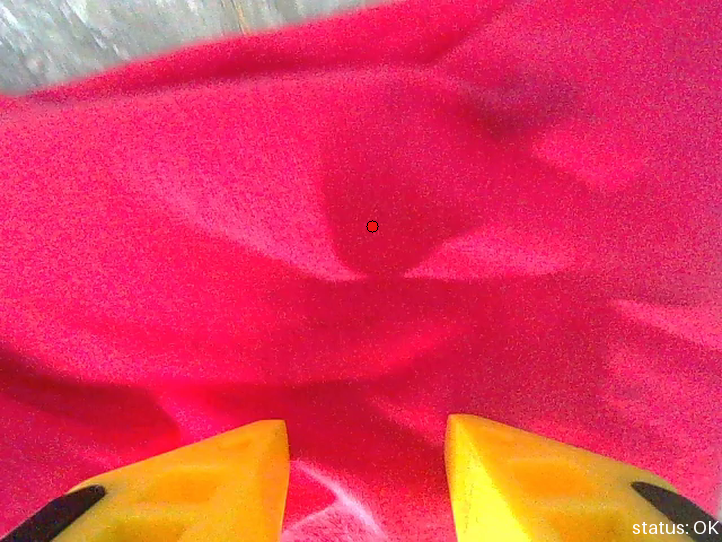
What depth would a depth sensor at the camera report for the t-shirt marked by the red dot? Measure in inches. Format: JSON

{"value_in": 3.9}

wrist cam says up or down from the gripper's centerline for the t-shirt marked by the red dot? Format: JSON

{"value": "up"}

